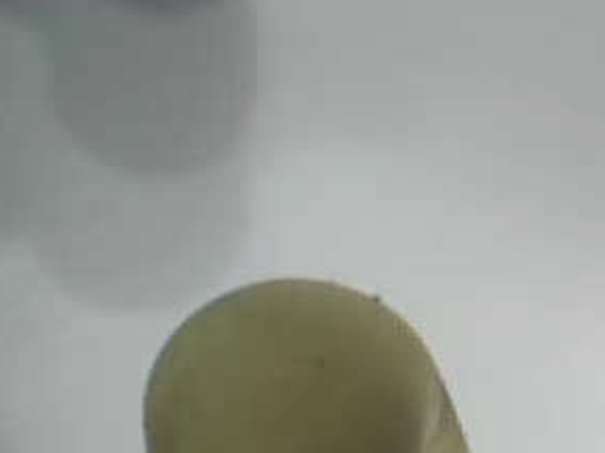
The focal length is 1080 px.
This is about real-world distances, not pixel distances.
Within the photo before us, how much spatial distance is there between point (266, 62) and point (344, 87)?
1.8cm

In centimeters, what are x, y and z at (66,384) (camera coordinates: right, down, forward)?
(-5.7, 3.8, 25.5)

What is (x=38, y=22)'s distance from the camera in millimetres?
240

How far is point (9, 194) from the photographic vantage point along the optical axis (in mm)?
247

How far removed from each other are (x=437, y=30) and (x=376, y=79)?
0.016 meters

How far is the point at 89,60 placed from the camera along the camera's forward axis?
0.790ft

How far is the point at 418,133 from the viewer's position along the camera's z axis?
0.240 m

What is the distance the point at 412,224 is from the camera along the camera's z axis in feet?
0.800

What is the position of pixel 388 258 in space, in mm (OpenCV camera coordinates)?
(20, 7, 246)

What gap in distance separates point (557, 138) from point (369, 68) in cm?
4.3

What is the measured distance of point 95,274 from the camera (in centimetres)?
25.0

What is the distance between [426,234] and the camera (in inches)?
9.61

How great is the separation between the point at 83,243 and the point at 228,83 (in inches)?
1.97

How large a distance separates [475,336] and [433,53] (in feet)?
0.210

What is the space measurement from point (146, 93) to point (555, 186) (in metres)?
0.092

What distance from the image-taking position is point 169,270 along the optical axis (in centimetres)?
24.9

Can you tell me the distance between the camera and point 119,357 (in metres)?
0.253

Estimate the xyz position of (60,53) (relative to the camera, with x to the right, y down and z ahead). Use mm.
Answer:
(-53, -38, 241)
